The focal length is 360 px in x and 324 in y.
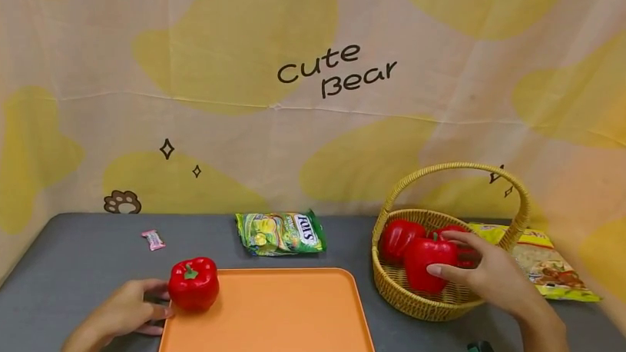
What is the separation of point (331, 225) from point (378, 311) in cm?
23.3

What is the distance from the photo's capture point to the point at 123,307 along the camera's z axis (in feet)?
1.42

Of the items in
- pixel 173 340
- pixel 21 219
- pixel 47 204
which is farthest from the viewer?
pixel 47 204

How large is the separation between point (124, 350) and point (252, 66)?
504 mm

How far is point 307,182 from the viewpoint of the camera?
2.376 ft

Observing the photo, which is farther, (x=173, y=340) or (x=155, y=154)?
(x=155, y=154)

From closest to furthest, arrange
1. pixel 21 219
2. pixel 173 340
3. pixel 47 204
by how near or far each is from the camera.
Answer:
pixel 173 340 < pixel 21 219 < pixel 47 204

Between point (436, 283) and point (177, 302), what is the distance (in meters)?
0.38

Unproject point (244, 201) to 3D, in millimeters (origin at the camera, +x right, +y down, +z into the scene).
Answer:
(-143, 59, 740)

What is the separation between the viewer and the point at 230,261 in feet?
2.11

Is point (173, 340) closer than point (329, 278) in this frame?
Yes

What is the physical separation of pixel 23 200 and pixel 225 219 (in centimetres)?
35.3

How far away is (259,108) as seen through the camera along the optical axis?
0.62 meters

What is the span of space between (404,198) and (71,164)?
0.65 meters

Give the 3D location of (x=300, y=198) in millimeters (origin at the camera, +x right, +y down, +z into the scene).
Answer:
(-27, 53, 749)

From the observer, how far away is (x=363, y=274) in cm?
64.0

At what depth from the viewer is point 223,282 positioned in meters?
0.59

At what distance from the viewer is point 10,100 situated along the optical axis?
1.668 feet

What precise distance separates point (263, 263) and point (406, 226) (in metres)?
0.27

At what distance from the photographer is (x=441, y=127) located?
67.1 centimetres

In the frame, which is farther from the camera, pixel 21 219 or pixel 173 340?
pixel 21 219

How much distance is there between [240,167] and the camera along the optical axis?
2.262 feet

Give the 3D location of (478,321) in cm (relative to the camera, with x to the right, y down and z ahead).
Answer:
(27.1, 26.6, 59.5)
